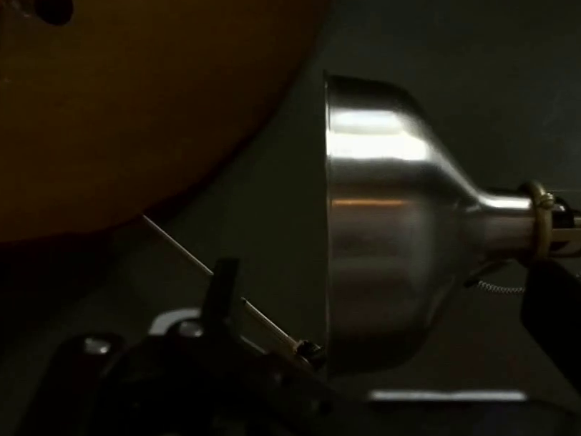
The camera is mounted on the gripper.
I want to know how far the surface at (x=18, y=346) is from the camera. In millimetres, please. 1168
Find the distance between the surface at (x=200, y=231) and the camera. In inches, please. 46.6
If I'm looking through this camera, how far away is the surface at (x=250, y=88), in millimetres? 1158
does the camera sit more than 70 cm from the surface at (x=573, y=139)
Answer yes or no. Yes
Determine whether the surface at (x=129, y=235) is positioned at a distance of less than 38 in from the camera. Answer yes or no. No
